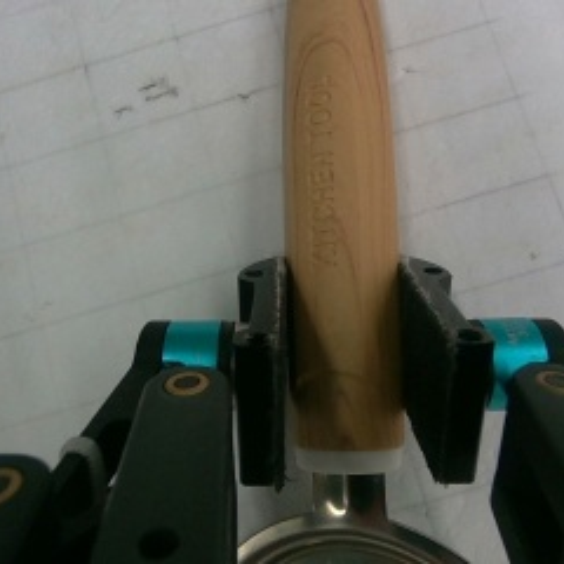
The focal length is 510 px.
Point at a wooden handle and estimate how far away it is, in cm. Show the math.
Pixel: (337, 123)
Edge pixels: (287, 238), (395, 234)
Size in the image = √((395 - 287)² + (238 - 234)²) = 108 px
Physical size ≈ 1.8 cm
Distance from the camera = focal length · physical size / size in the image = 510 · 1.8 / 108 = 8.5 cm
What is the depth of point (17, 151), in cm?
12.1
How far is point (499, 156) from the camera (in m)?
0.11
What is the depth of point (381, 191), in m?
0.09
